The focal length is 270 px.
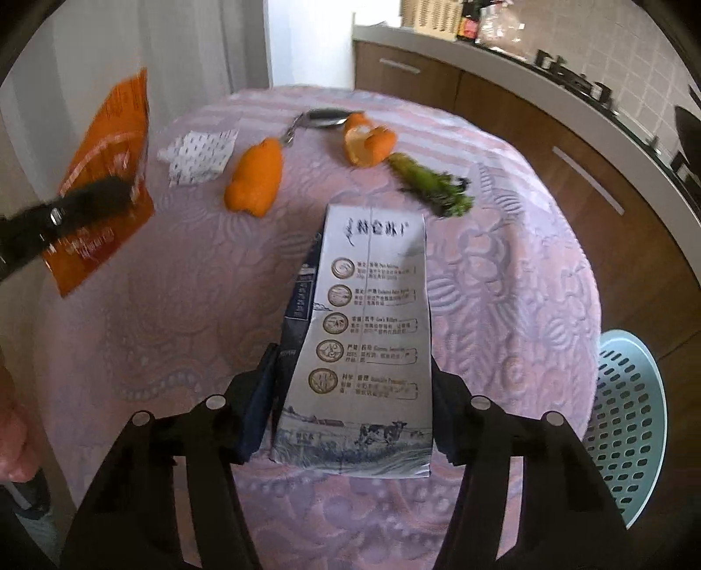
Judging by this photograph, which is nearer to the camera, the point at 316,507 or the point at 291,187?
the point at 316,507

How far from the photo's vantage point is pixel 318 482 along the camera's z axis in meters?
0.105

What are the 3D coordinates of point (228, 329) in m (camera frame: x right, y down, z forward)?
(-0.070, 0.026, 0.143)

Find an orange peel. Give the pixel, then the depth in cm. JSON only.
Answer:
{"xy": [356, 149], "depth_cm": 20.0}

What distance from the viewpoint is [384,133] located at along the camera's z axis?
0.671ft

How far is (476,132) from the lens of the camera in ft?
0.892

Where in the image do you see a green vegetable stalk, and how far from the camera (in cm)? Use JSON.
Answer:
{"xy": [434, 184], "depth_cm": 19.1}

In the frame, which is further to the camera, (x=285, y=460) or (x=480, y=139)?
(x=480, y=139)

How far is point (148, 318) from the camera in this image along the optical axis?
14.2cm

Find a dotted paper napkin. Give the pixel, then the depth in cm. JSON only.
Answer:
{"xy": [200, 154], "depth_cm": 21.3}

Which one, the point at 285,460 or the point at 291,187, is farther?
the point at 291,187

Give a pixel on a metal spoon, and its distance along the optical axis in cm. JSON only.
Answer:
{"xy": [324, 117], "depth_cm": 25.2}

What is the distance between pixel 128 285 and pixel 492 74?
548mm

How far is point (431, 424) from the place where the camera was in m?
0.080

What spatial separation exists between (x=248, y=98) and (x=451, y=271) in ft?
1.188

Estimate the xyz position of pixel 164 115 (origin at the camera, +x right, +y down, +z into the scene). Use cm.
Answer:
(-69.4, -63.6, 67.9)

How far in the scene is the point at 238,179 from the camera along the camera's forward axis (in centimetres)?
16.9

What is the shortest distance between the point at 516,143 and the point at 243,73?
927mm

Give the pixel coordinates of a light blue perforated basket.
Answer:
[631, 421]

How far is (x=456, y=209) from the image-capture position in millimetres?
190

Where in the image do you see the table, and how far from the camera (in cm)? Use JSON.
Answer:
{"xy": [504, 272], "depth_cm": 16.8}

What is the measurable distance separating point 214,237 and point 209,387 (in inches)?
4.16

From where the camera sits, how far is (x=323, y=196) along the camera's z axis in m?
0.200
